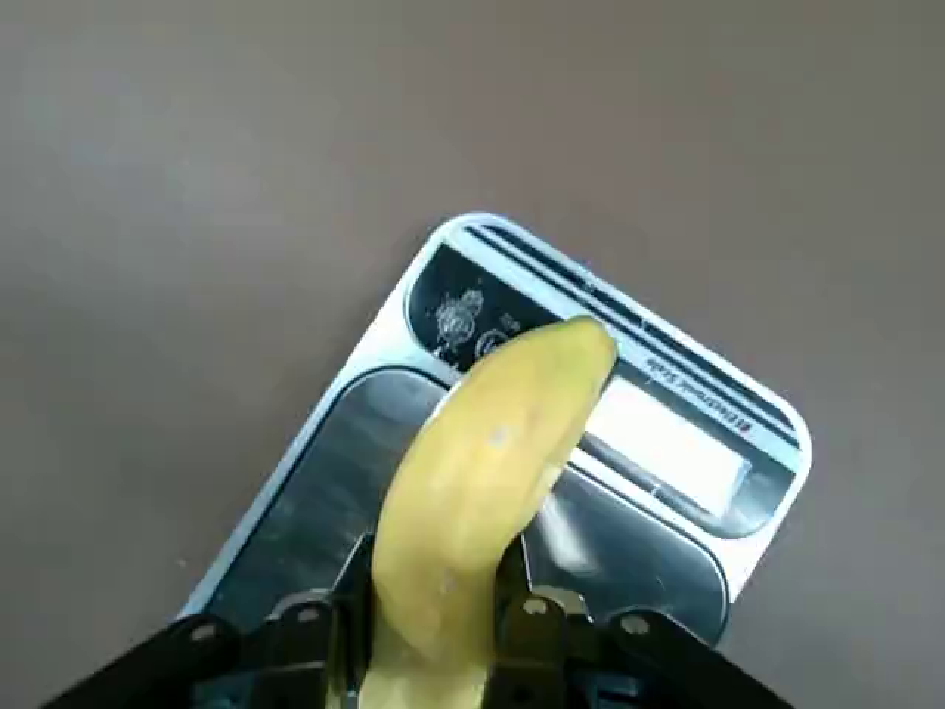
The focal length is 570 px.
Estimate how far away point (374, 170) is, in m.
0.204
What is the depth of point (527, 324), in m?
0.180
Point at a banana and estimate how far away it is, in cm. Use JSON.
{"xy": [488, 457], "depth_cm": 13.3}
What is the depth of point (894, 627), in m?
0.203
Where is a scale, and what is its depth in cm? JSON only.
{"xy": [296, 501], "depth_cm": 17.3}
